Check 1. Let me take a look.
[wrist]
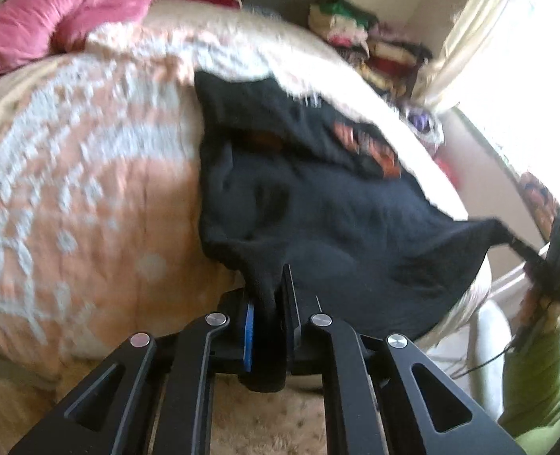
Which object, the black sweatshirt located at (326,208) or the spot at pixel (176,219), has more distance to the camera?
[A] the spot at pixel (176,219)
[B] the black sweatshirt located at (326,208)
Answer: [B] the black sweatshirt located at (326,208)
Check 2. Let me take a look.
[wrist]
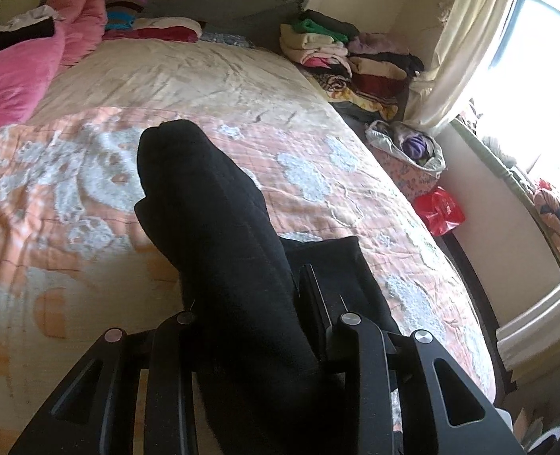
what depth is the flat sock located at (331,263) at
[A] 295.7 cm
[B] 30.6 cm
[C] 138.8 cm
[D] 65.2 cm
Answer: [B] 30.6 cm
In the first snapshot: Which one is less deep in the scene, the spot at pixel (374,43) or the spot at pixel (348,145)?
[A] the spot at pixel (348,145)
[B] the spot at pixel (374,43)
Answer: [A] the spot at pixel (348,145)
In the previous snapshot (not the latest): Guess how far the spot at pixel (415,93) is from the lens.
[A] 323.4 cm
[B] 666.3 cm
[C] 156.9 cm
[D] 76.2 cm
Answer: [C] 156.9 cm
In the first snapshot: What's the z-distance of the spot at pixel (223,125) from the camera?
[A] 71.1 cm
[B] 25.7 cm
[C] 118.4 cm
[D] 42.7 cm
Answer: [B] 25.7 cm
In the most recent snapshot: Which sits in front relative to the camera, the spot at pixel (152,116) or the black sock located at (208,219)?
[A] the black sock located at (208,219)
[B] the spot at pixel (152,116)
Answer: [A] the black sock located at (208,219)
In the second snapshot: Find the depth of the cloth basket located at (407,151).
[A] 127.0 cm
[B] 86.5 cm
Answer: [A] 127.0 cm
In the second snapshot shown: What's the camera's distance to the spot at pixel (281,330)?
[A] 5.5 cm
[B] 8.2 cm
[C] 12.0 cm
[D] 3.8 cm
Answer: [B] 8.2 cm
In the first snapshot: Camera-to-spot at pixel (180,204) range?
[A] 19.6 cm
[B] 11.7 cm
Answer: [A] 19.6 cm
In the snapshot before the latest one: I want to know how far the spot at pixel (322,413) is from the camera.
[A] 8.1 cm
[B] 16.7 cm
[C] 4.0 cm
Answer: [B] 16.7 cm
